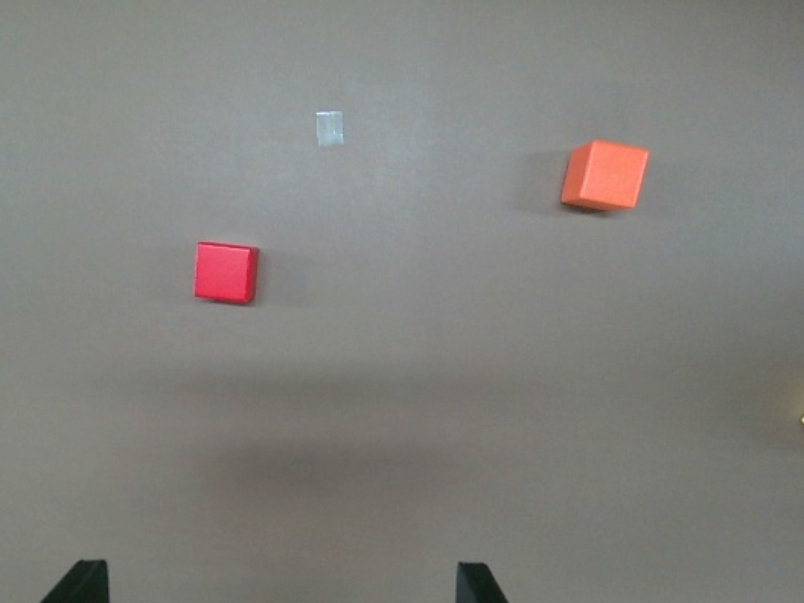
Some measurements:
Query: What would you say the width of the orange cube at (606, 171) is?
(A) 2.9cm
(B) 1.4cm
(C) 6.1cm
Result: C
Query: Tell me the distance between the camera and the red block at (227, 268).
(A) 51.8cm
(B) 26.6cm
Result: A
Query: Where along the depth axis is the orange cube at (606, 171), counting from the camera?
(A) 49.3cm
(B) 86.6cm
(C) 28.1cm
(D) 152.2cm
Result: A
